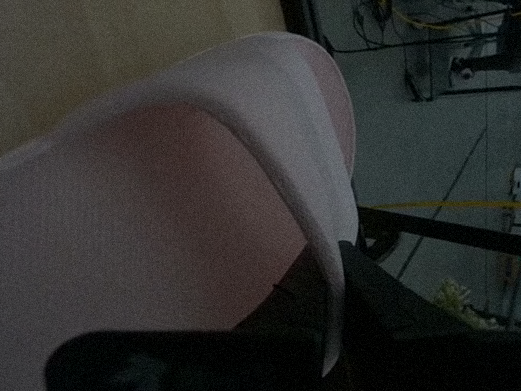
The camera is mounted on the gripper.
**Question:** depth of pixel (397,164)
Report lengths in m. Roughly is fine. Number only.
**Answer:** 2.4

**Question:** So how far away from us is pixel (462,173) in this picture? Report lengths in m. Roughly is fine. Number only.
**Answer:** 3.3

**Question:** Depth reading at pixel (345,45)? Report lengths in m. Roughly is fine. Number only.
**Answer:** 1.8

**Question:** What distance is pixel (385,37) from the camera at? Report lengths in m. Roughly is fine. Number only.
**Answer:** 2.1

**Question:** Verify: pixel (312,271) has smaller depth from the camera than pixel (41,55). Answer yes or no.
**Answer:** Yes.

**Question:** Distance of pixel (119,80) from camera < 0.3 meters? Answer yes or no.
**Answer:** Yes.

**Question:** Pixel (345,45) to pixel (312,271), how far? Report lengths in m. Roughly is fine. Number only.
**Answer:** 2.0

